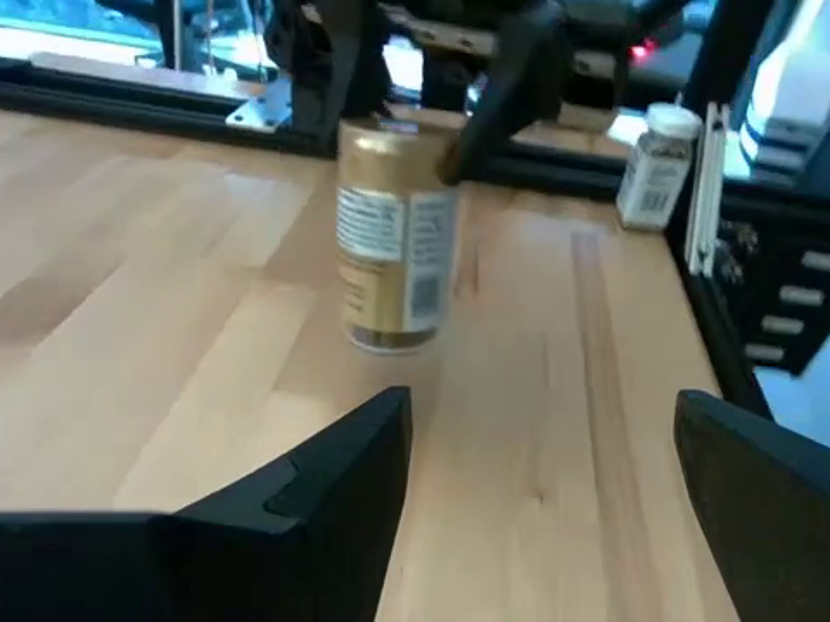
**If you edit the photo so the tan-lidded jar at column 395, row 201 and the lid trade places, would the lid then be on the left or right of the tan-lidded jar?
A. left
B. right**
A. left

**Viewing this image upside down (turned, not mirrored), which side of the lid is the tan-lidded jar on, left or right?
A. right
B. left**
A. right

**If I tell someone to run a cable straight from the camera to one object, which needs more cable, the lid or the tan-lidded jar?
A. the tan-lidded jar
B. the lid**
B. the lid

